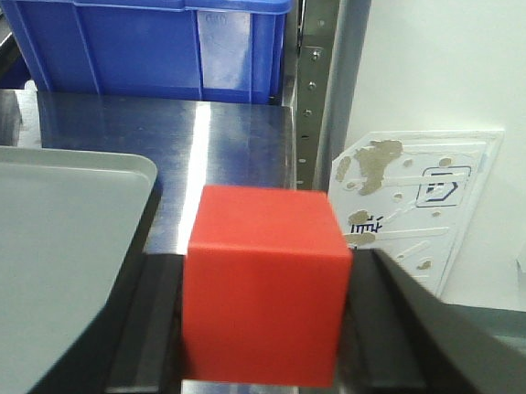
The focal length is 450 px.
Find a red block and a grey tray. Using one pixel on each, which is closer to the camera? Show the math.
Red block: pixel (269, 260), depth ≈ 8.9 cm
Grey tray: pixel (53, 215), depth ≈ 40.9 cm
Comparison: 8.9 < 40.9
Closer: red block
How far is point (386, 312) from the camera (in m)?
0.092
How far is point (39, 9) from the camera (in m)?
0.522
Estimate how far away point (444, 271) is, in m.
1.035
